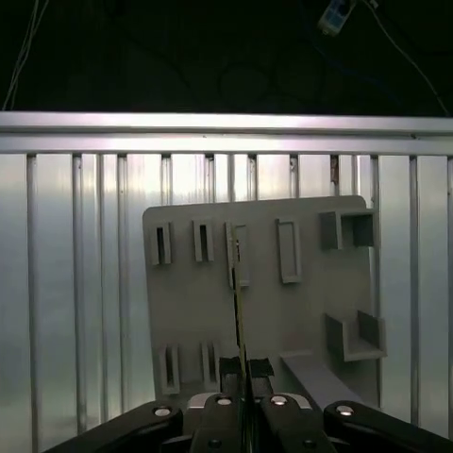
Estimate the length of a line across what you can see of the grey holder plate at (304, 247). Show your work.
Actual span ~ 20.6 cm
Opposite edges: (150, 311), (370, 299)
Span in pixels = sqrt((370 - 150)**2 + (311 - 299)**2) = 220 px
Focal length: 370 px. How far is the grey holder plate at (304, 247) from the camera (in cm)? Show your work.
Distance = focal length * actual span / span in pixels = 370 * 20.6 / 220 = 34.6 cm
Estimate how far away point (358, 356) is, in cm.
31.2
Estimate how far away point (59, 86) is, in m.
1.13
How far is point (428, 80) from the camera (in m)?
1.24
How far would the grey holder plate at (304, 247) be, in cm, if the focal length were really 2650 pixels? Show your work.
Distance = focal length * actual span / span in pixels = 2650 * 20.6 / 220 = 248.1 cm
